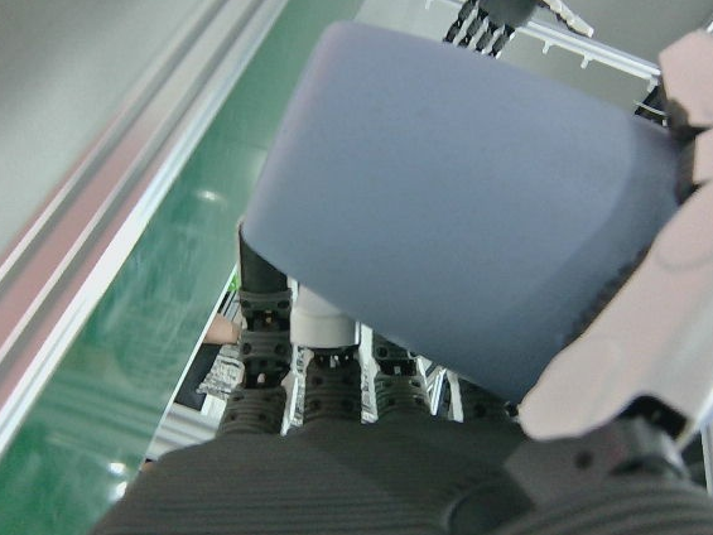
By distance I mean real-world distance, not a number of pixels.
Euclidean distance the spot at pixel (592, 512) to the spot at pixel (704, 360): 1 in
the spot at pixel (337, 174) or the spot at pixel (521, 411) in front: The spot at pixel (521, 411)
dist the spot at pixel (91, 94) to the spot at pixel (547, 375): 24 in
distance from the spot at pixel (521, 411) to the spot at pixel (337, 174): 2 in
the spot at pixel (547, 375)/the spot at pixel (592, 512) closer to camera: The spot at pixel (592, 512)
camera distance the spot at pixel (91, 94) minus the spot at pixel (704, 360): 20 in
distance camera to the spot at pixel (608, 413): 3 in
